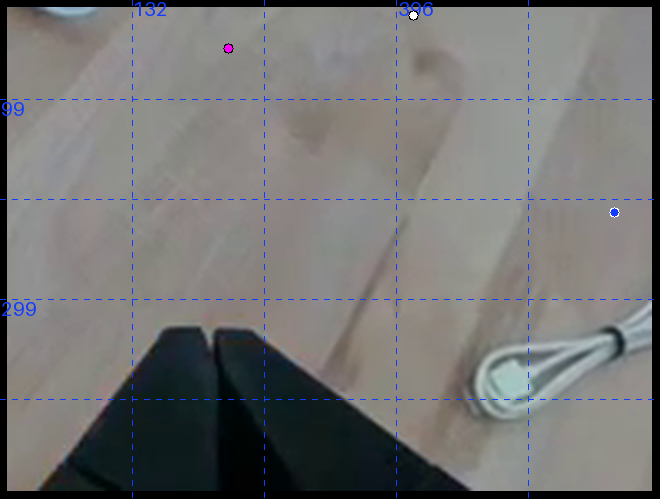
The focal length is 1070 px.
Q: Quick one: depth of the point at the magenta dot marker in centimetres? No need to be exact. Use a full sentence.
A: The range from the camera to the point at the magenta dot marker is 45 centimeters.
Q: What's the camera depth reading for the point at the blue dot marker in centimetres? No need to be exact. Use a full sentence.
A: In camera coordinates, the point at the blue dot marker has a depth of 54 centimeters.
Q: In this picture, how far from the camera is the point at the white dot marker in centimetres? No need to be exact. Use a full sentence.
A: The point at the white dot marker sits 52 centimeters from the camera.
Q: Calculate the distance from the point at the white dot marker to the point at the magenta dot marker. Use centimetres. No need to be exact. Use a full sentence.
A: The estimated distance from the point at the magenta dot marker to the point at the white dot marker is 11 centimeters.
